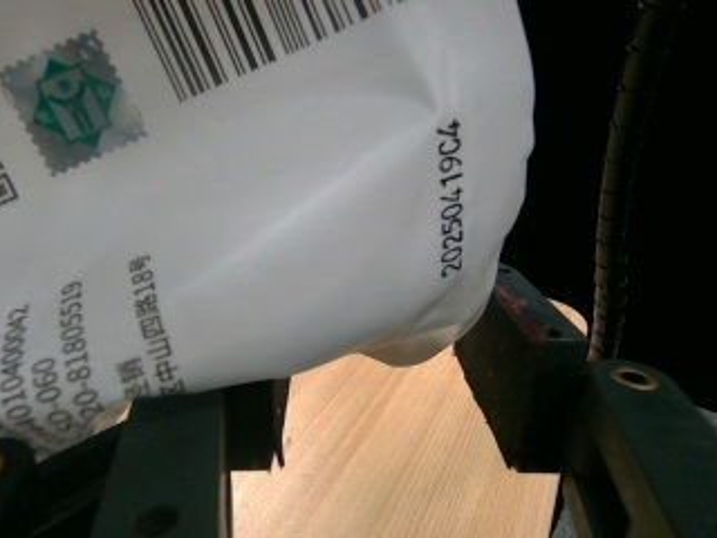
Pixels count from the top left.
**Question:** quick q: point (395,393) farther from cam than point (310,447)? Answer yes or no.
**Answer:** Yes

**Question:** quick q: point (415,514) farther from cam than point (583,373)? Answer yes or no.
**Answer:** Yes

**Question:** quick q: point (326,516) farther from cam than point (509,368)? Answer yes or no.
**Answer:** Yes

**Question:** Estimate depth: point (514,375).
**Answer:** 0.078 meters

**Question:** Calculate the distance from point (509,368) to point (415,514).
**Answer:** 0.163 meters

